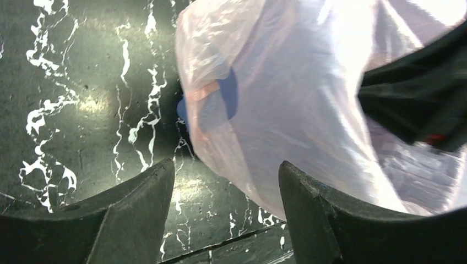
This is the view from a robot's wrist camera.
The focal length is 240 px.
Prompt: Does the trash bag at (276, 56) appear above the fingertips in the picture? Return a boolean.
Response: True

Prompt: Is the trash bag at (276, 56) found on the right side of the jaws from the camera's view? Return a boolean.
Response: True

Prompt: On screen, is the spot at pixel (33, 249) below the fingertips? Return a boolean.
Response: True

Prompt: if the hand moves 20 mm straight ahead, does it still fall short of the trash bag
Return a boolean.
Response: True

